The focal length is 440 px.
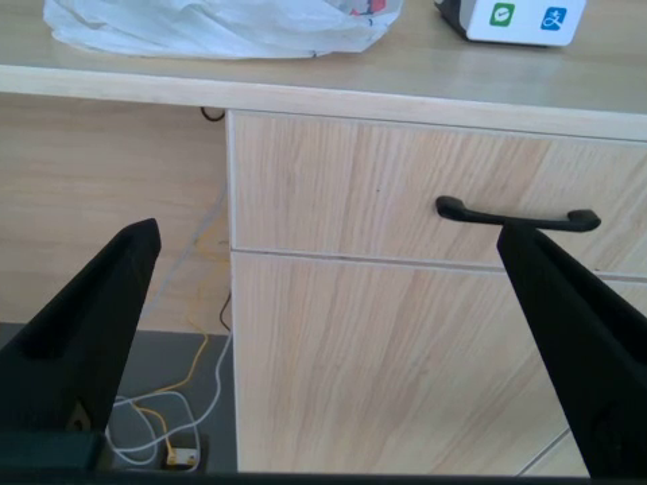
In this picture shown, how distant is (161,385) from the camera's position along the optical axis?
44.62 inches

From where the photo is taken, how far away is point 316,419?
1.918ft

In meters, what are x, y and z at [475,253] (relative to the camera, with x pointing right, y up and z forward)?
(0.126, -0.010, 0.379)

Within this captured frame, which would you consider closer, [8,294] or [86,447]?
[86,447]

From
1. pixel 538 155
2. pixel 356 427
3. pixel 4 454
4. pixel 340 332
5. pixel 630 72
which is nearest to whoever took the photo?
pixel 4 454

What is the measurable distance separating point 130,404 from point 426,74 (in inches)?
43.23

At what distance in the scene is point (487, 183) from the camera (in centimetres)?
33.0

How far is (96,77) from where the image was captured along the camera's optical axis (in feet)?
0.881

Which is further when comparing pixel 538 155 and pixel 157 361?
pixel 157 361

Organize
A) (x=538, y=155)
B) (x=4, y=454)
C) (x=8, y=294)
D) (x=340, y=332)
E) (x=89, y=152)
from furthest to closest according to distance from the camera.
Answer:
(x=8, y=294) → (x=89, y=152) → (x=340, y=332) → (x=538, y=155) → (x=4, y=454)

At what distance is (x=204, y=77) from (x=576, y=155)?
25.7 cm

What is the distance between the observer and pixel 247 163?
31.3 cm

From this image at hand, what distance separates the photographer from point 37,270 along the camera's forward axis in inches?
42.32

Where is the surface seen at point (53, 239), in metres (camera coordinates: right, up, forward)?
(-0.637, 0.008, 1.009)

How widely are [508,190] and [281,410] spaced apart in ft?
1.290

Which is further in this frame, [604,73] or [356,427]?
[356,427]

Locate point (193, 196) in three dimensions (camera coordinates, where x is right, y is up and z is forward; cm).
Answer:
(-27.8, 9.9, 93.4)

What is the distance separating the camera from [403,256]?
0.379 metres

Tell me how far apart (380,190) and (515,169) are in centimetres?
9.6

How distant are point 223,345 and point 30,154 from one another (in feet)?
2.176

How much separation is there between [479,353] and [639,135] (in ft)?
0.859

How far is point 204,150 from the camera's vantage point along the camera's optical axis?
86.5cm

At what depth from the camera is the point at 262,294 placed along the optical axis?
1.337ft
